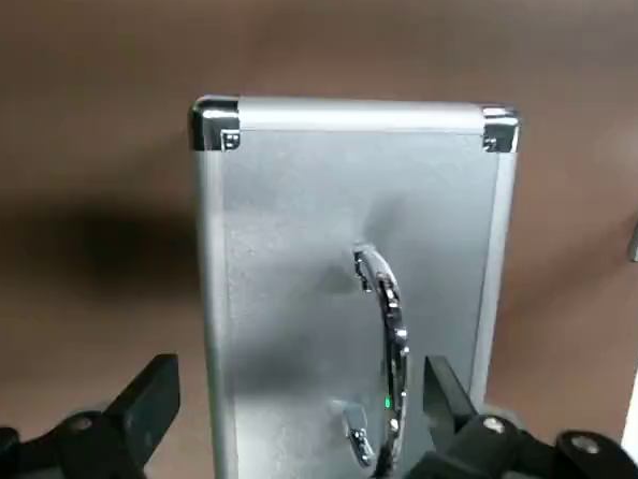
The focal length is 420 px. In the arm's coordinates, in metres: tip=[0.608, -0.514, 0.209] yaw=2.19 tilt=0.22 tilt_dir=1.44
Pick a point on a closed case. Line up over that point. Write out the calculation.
Closed case: at (292, 286)
Spot straight below the gripper: (294, 301)
Offset right in the picture ≈ 0.000 m
Offset up in the picture ≈ 0.009 m
Picture right, in the arm's axes = (cos(yaw), sin(yaw)) = (cos(2.19), sin(2.19)) = (-0.580, 0.814)
Picture up, in the arm's axes = (-sin(yaw), cos(yaw)) = (-0.814, -0.580)
Move = offset right × picture right + offset up × picture up = 0.000 × (-0.580, 0.814) + 0.009 × (-0.814, -0.580) = (-0.007, -0.005) m
Goal = tip + move = (0.608, -0.514) + (-0.007, -0.005) = (0.601, -0.519) m
Distance to move = √((-0.007)² + (-0.005)²) = 0.009 m
Lined up before the move (within 0.02 m)? 0.009 < 0.02, so yes
